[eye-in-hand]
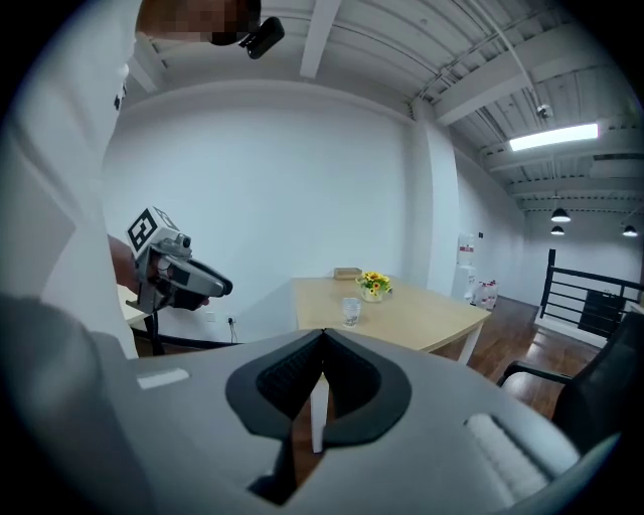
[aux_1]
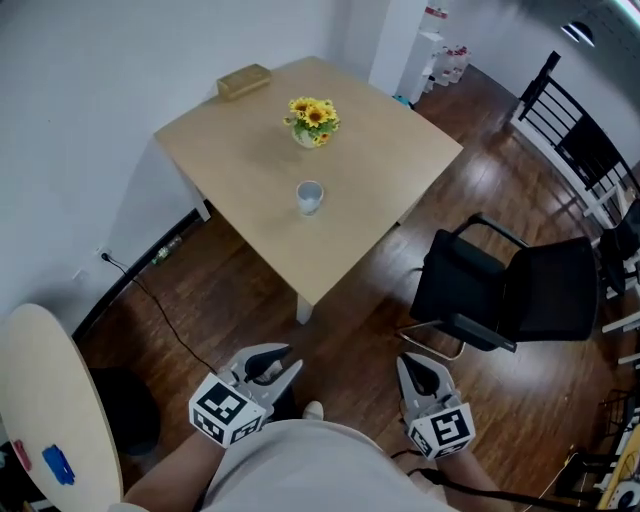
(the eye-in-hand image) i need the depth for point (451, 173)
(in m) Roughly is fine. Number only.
1.2
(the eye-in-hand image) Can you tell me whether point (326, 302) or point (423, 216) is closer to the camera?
point (326, 302)
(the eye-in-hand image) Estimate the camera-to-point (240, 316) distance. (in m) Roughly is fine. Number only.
1.2
